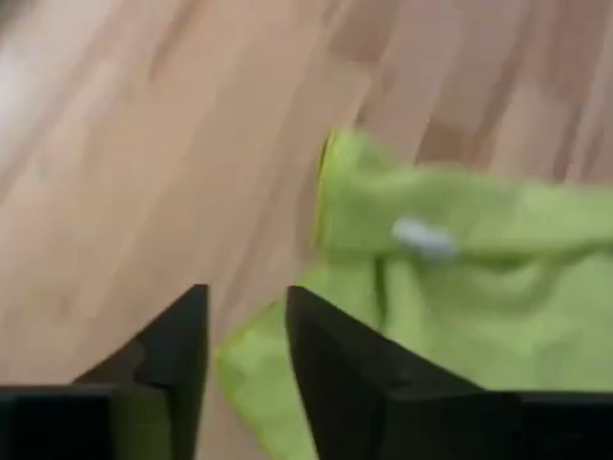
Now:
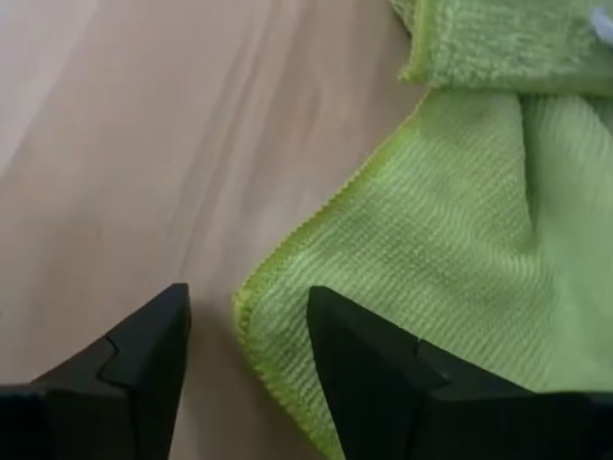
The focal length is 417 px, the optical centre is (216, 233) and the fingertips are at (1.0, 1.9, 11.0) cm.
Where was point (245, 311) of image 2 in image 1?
[218, 361]
